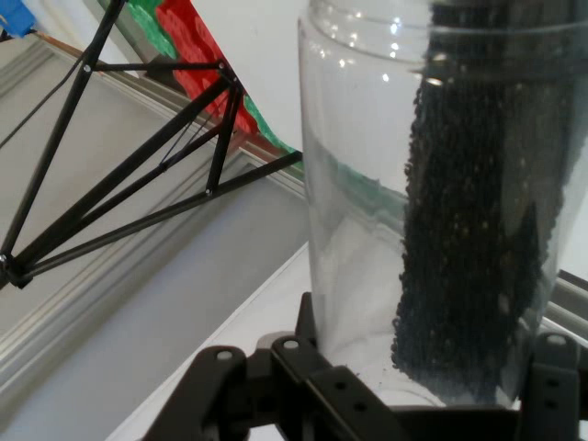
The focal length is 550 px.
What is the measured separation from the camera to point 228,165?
44.42 inches

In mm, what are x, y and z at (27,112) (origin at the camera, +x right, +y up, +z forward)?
(-1038, 421, 2183)

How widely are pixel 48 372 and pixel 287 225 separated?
51.6cm

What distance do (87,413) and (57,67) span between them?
6.107ft

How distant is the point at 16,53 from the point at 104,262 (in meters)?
1.984

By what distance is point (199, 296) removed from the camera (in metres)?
0.984

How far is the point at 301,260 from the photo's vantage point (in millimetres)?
934

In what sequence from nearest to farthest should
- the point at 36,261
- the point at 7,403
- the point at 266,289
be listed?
1. the point at 36,261
2. the point at 266,289
3. the point at 7,403

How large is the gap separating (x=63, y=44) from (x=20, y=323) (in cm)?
155.6

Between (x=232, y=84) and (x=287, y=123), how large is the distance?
0.650 ft

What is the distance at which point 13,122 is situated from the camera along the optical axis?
7.176ft

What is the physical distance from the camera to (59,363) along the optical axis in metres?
1.035

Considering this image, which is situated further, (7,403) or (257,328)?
(7,403)

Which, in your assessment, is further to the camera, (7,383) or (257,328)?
(7,383)

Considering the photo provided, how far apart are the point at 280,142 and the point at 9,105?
179.5 cm

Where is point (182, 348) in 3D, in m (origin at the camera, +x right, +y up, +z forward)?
(-0.185, -0.213, 0.923)

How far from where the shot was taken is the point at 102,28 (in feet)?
2.559

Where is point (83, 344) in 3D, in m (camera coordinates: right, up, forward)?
(-0.391, -0.230, 1.038)

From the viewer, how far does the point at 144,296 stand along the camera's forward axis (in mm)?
1049

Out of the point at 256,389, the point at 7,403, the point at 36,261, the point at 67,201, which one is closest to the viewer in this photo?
the point at 256,389

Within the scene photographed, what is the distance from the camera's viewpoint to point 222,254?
3.376 ft

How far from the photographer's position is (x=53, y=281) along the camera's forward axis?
3.660 ft

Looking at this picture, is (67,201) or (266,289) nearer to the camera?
(266,289)
